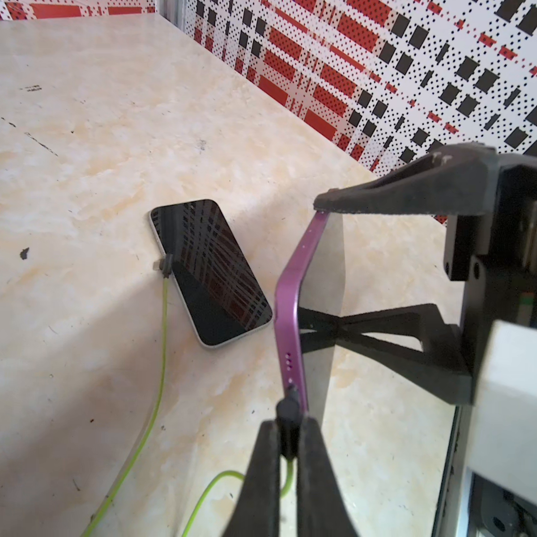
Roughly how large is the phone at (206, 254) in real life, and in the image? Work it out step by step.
Actual size ~ 14.5 cm
Endpoints: (185, 202), (240, 337)
Size in pixels = sqrt((240 - 185)**2 + (337 - 202)**2) = 146 px
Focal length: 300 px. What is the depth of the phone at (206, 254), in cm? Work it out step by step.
Depth = focal length * actual size / size in pixels = 300 * 14.5 / 146 = 29.8 cm
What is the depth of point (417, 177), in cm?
13.0
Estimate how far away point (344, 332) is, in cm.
18.0
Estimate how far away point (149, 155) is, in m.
0.352
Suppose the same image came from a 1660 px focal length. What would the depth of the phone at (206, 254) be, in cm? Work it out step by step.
Depth = focal length * actual size / size in pixels = 1660 * 14.5 / 146 = 164.9 cm
